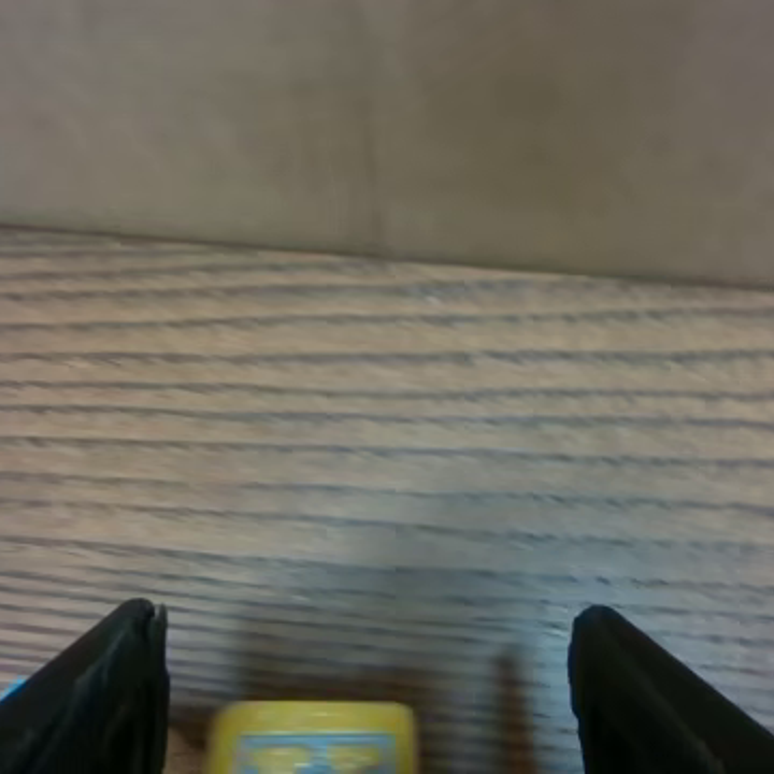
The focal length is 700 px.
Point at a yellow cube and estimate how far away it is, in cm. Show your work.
Pixel: (314, 740)
Edges: (209, 737), (416, 737)
Size in the image = 416 - 209 = 207 px
Actual size: about 3.1 cm
Depth = focal length * actual size / size in the image = 700 * 3.1 / 207 = 10.5 cm
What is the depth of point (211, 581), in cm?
14.2
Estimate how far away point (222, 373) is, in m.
0.163
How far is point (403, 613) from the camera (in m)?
0.137
